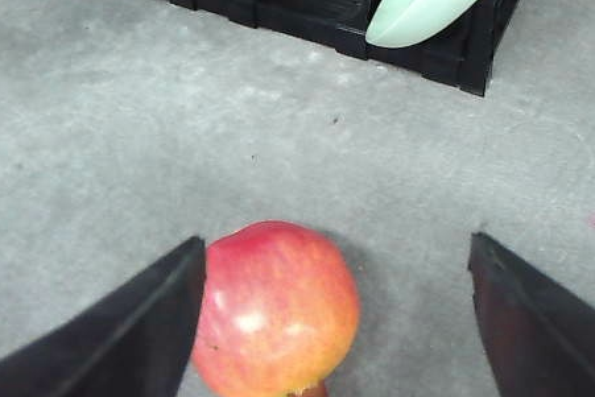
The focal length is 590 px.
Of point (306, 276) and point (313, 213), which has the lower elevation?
Point (313, 213)
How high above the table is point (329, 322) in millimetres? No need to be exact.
About 62 mm
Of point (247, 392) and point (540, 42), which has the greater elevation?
Point (247, 392)
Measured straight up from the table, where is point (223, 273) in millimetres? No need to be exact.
About 76 mm
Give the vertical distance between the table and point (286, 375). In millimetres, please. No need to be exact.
About 60 mm
